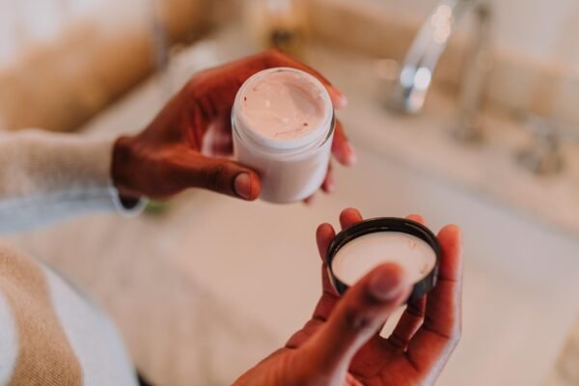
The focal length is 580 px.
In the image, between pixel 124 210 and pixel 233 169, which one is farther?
pixel 124 210

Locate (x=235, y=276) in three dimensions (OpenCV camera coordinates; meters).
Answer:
(-0.07, 0.11, 0.79)

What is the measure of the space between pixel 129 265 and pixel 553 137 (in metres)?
0.61

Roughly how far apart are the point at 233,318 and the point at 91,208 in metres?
0.22

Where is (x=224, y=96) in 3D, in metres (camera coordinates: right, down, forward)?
(-0.06, -0.09, 0.54)

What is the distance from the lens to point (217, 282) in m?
0.79

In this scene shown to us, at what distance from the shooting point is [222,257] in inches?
32.1

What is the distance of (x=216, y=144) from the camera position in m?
0.58

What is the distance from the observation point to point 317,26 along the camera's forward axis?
1000 mm

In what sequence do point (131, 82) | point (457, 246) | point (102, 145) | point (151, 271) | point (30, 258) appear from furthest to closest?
point (131, 82) > point (151, 271) > point (102, 145) > point (30, 258) > point (457, 246)

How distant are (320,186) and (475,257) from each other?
328 mm

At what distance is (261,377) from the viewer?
395 millimetres

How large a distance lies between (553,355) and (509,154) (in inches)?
12.8

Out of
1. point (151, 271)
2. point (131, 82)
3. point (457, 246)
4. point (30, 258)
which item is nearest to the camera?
point (457, 246)

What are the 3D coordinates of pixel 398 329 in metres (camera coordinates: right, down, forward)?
(0.08, 0.10, 0.44)

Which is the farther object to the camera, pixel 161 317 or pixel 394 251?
pixel 161 317

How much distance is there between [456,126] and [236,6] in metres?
0.46

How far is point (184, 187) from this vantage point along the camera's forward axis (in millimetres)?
554

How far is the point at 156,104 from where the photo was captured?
0.80 metres

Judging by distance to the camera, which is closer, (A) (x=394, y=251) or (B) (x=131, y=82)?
(A) (x=394, y=251)

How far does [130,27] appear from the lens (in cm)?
101

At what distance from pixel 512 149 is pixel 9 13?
2.46ft

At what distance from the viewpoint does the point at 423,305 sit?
423 millimetres
